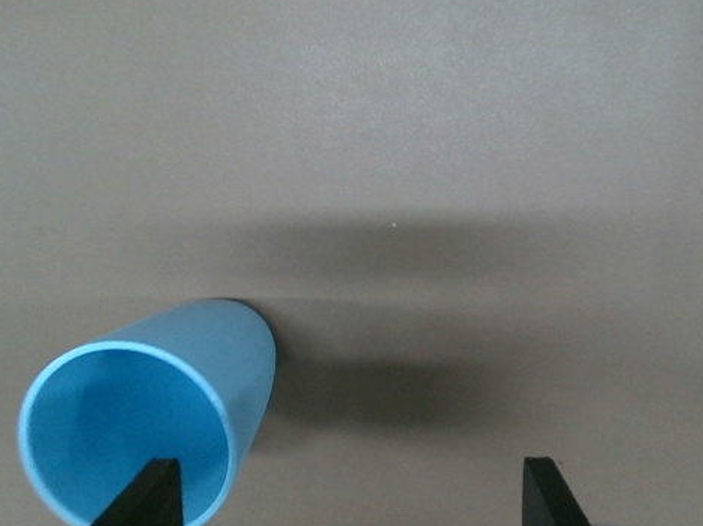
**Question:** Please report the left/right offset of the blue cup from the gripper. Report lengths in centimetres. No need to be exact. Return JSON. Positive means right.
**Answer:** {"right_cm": -11}

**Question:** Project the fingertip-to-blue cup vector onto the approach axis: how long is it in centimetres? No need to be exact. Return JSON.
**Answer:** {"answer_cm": 9}

